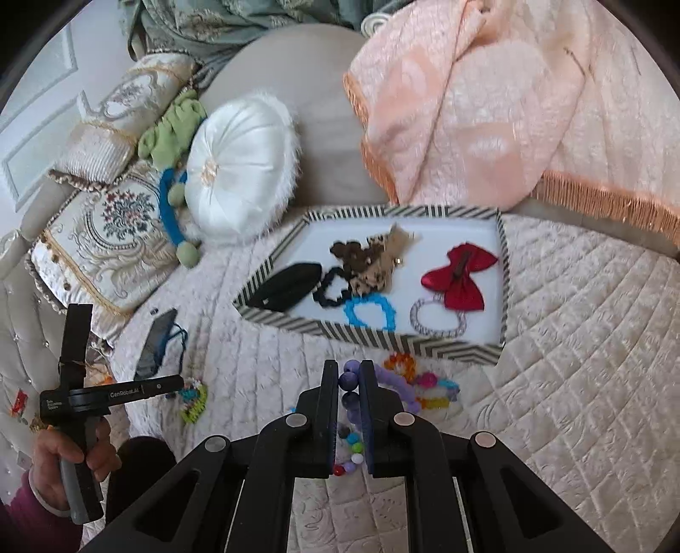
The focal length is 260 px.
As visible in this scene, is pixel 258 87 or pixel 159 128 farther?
pixel 159 128

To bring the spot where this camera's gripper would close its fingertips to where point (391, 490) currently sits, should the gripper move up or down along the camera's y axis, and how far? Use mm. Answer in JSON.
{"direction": "down", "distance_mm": 109}

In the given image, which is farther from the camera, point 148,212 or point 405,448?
point 148,212

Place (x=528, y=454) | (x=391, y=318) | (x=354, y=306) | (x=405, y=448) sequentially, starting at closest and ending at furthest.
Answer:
(x=405, y=448)
(x=528, y=454)
(x=391, y=318)
(x=354, y=306)

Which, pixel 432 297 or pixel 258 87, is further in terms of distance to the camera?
pixel 258 87

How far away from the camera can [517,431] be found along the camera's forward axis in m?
0.160

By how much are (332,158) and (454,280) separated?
1.326ft

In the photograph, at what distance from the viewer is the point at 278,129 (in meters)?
0.442

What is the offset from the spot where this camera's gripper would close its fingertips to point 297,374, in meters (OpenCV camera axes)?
(-0.049, 0.041, 0.141)

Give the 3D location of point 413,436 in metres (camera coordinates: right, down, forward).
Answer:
(0.020, 0.038, 0.065)

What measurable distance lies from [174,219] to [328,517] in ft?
2.470

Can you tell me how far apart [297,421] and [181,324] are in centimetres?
44.0

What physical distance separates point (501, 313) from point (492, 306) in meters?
0.028

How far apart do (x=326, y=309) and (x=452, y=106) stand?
1.205 ft

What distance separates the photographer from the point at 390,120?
346mm

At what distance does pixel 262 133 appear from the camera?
0.435 m

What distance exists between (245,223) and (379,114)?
341mm

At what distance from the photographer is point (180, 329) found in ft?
1.305

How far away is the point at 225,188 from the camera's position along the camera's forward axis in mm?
488

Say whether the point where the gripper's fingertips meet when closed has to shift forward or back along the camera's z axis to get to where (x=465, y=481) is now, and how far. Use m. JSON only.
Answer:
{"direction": "back", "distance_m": 0.074}

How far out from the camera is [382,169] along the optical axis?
0.430 meters

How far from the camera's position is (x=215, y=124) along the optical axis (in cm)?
45.5

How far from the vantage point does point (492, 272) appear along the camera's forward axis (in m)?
0.279

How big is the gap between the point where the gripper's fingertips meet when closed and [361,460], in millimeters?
107

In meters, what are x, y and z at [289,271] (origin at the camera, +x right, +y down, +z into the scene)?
(-0.070, -0.041, 0.343)

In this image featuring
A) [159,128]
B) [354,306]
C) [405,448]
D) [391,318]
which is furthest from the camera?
[159,128]

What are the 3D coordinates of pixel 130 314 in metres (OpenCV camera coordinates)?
(-0.563, 0.034, 0.531)
